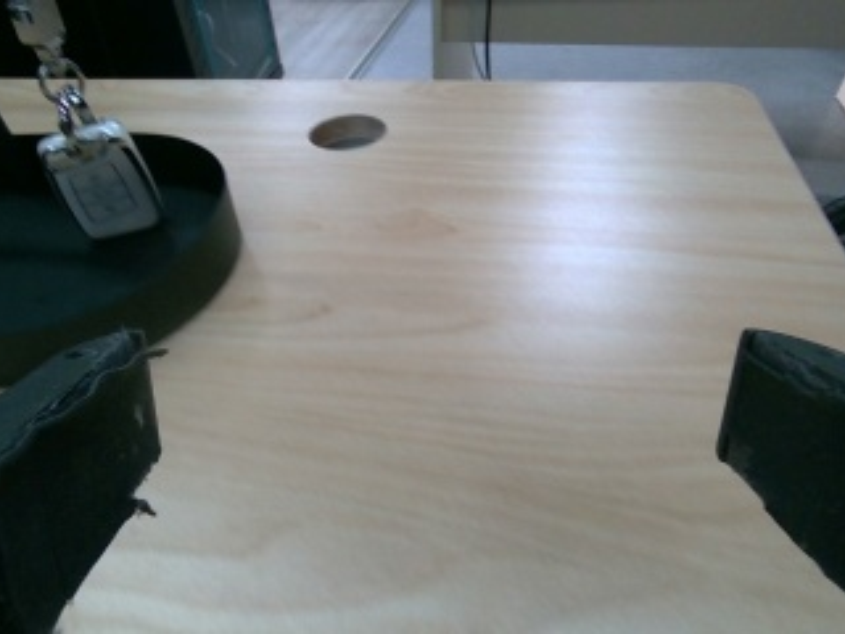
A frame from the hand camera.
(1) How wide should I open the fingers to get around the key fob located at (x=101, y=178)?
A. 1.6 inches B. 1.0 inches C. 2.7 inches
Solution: A
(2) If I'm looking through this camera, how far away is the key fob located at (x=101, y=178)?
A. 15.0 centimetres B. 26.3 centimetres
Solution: B
